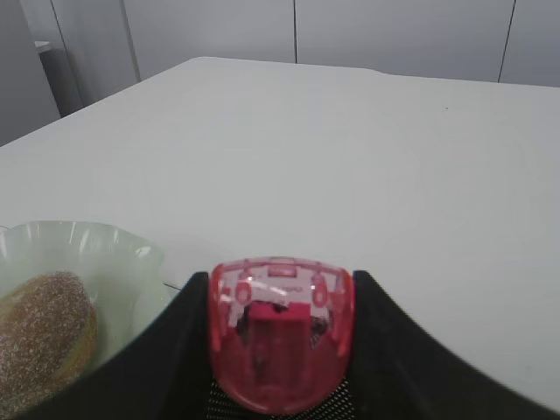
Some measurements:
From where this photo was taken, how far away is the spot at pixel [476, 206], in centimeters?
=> 42.0 centimeters
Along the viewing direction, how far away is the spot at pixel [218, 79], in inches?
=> 33.5 inches
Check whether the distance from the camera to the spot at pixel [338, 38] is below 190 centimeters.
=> Yep
